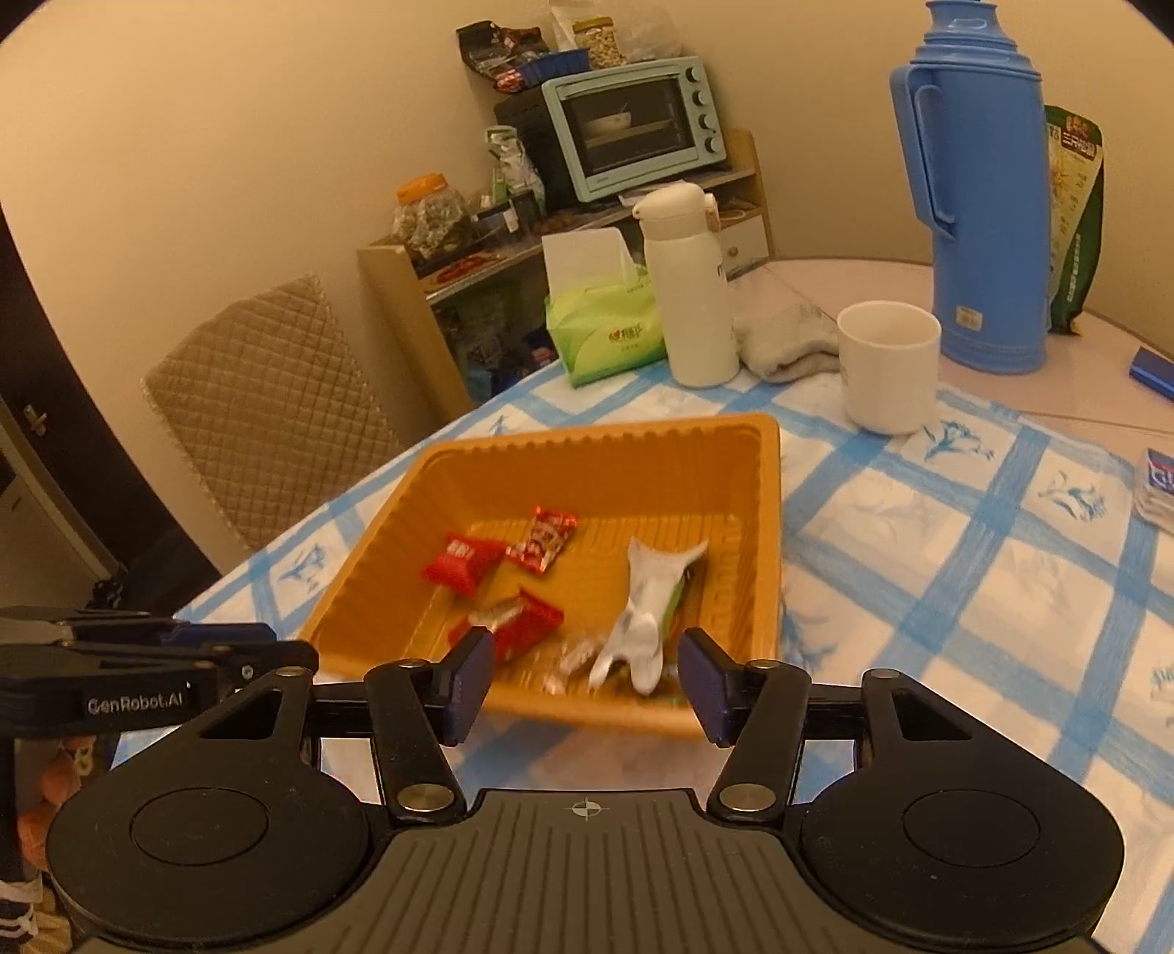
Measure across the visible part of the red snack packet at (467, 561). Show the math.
Physical size ≈ 3.3 cm
Opposite edges: (447, 547), (484, 574)
Apparent size = √((484 - 447)² + (574 - 547)²) = 46 px
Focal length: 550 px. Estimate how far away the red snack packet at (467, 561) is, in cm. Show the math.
Depth = focal length × physical size / apparent size = 550 × 3.3 / 46 = 39.5 cm
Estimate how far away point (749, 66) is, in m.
0.93
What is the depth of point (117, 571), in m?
2.20
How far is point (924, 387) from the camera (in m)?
0.34
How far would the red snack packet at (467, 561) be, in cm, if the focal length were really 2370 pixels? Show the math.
Depth = focal length × physical size / apparent size = 2370 × 3.3 / 46 = 170.0 cm
